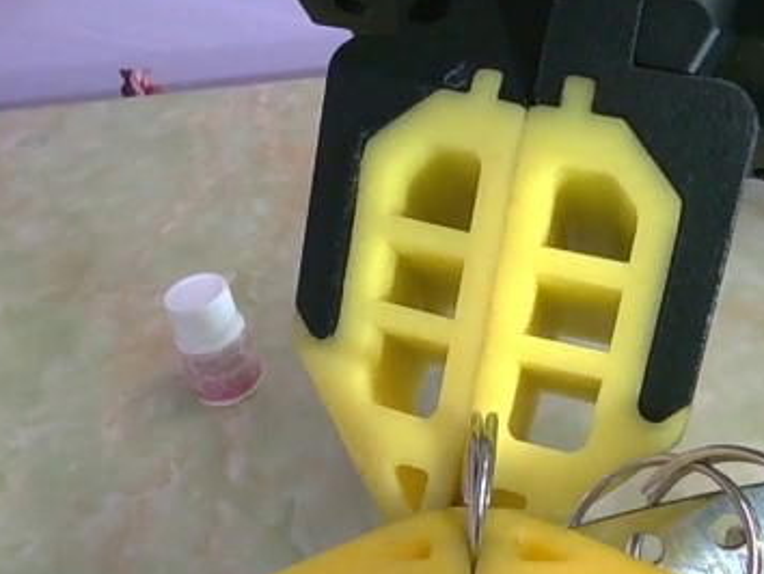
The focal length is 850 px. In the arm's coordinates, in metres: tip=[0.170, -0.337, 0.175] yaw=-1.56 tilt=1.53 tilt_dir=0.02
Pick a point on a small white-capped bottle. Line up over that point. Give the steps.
Small white-capped bottle: pixel (221, 361)
Where the gripper would land: (474, 497)
Offset right in the image ≈ -0.125 m
Offset up in the image ≈ 0.196 m
Image right, in the arm's axes = (cos(yaw), sin(yaw)) = (cos(-1.56), sin(-1.56)) = (0.011, -1.000)
Image up, in the arm's axes = (-sin(yaw), cos(yaw)) = (1.000, 0.011)
Move = offset right × image right + offset up × image up = -0.125 × (0.011, -1.000) + 0.196 × (1.000, 0.011) = (0.195, 0.127) m
Goal = tip + move = (0.170, -0.337) + (0.195, 0.127) = (0.365, -0.210) m
Distance to move = √(0.195² + 0.127²) = 0.233 m
Lined up already (within 0.02 m)? 0.233 ≥ 0.02, so no
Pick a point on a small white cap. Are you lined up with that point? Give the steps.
Small white cap: pixel (208, 320)
Where the gripper would land: (474, 497)
Offset right in the image ≈ -0.125 m
Offset up in the image ≈ 0.197 m
Image right, in the arm's axes = (cos(yaw), sin(yaw)) = (cos(-1.56), sin(-1.56)) = (0.011, -1.000)
Image up, in the arm's axes = (-sin(yaw), cos(yaw)) = (1.000, 0.011)
Move = offset right × image right + offset up × image up = -0.125 × (0.011, -1.000) + 0.197 × (1.000, 0.011) = (0.196, 0.127) m
Goal = tip + move = (0.170, -0.337) + (0.196, 0.127) = (0.366, -0.210) m
Distance to move = √(0.196² + 0.127²) = 0.234 m
Lined up (within 0.02 m)? 0.234 ≥ 0.02, so no
